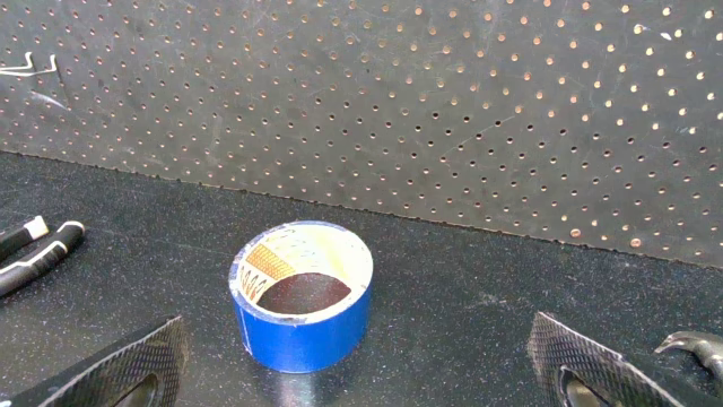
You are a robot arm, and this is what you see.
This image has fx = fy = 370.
Operator: Would turning the camera left reduce the error in centring the pegboard at (515, 117)?
Options: yes | no
Robot: no
Operator: When the pegboard at (515, 117) is dragged toward the photo's centre, which side of it leads, left or right?
Options: left | right
Robot: left
